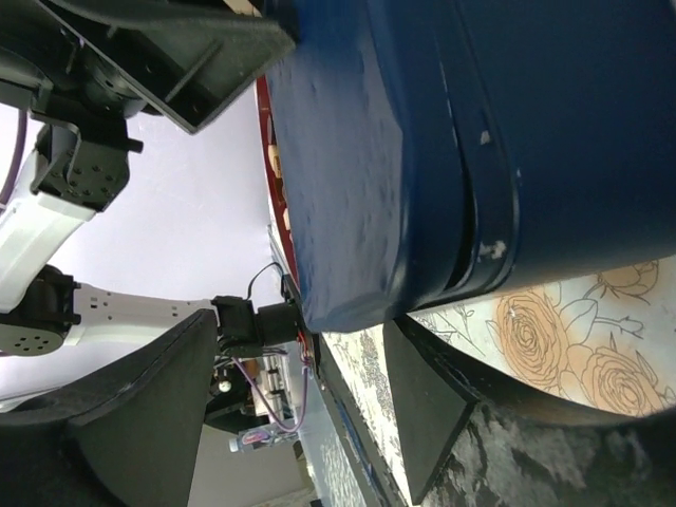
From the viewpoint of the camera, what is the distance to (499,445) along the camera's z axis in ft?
0.206

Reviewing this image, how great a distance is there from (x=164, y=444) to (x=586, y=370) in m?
0.135

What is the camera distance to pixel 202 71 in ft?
0.738

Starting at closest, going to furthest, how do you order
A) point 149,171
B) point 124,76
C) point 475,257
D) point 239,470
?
point 475,257
point 124,76
point 149,171
point 239,470

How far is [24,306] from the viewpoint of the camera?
0.455m

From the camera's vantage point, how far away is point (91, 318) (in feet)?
1.683

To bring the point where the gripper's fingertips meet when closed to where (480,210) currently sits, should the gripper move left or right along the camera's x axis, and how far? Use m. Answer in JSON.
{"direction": "right", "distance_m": 0.042}

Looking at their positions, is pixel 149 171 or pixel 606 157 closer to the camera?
pixel 606 157

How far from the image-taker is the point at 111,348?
96.2 cm

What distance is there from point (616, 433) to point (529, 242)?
2.38 inches

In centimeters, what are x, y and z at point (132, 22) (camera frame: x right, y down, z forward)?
(-9.3, -10.4, 19.9)

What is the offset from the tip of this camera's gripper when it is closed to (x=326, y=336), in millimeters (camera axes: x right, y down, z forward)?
(-2, 82, 415)

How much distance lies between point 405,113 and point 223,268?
2.982ft

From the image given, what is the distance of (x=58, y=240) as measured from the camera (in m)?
0.383

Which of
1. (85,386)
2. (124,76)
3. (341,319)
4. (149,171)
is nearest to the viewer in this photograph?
(85,386)

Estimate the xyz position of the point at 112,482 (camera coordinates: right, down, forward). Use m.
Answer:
(-0.034, 0.034, 0.065)

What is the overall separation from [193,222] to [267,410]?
37.25 inches

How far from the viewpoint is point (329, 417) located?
655 mm

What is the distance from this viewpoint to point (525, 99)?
9.8 centimetres

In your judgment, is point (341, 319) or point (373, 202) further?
point (341, 319)

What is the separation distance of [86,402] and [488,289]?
89 mm

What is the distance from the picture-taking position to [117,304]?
54.5 centimetres

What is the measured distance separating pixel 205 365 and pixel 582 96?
0.112m

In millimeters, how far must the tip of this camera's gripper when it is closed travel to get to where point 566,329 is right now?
92

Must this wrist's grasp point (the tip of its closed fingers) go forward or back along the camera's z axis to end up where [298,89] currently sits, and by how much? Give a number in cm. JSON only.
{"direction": "forward", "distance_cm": 4.9}

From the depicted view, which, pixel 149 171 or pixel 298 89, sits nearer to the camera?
pixel 298 89

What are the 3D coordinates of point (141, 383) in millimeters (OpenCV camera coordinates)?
(-36, 24, 80)
